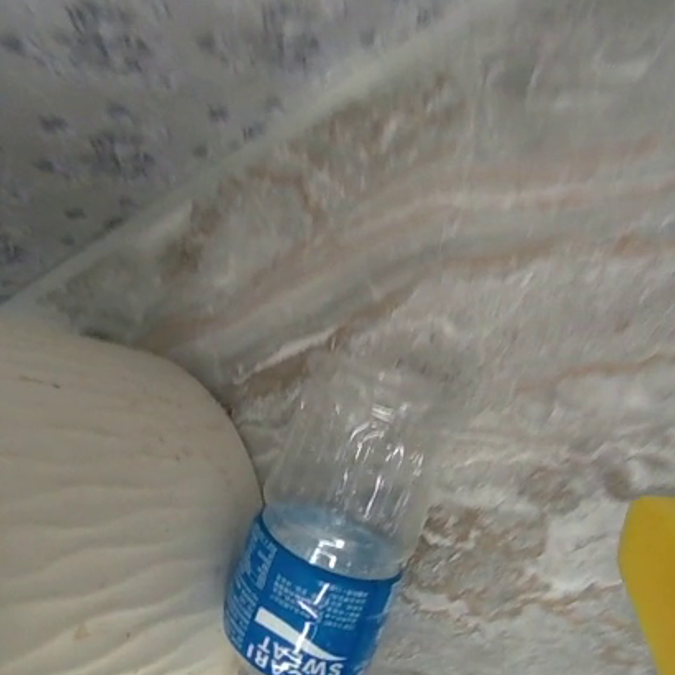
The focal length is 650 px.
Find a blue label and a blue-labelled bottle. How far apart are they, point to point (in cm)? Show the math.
Blue label: at (305, 623), depth ≈ 23.0 cm
Blue-labelled bottle: at (335, 532), depth ≈ 24.9 cm
Gap across the image ≈ 2.8 cm
Depth gap = 24.9 - 23.0 = 1.9 cm
Total distance = √(gap across the image² + depth gap²) = √(2.8² + 1.9²) = 3.4 cm
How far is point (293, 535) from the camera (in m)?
0.242
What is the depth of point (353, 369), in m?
0.305
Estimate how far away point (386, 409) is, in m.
0.294
